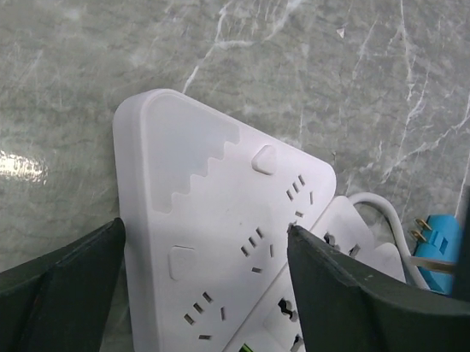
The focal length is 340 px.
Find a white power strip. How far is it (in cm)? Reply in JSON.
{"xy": [213, 190], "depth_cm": 15.2}
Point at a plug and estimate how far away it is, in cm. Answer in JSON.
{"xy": [438, 236], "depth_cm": 28.8}
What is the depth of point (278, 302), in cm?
17.8
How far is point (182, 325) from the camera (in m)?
0.146
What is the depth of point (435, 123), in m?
0.327
